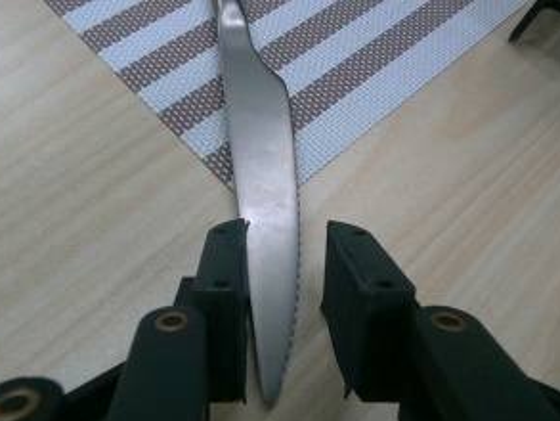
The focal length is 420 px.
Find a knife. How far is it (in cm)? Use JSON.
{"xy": [257, 100], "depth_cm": 13.2}
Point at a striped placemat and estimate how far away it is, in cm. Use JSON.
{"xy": [356, 52], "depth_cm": 15.0}
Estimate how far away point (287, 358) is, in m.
0.10
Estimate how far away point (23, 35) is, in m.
0.14
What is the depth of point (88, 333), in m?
0.11
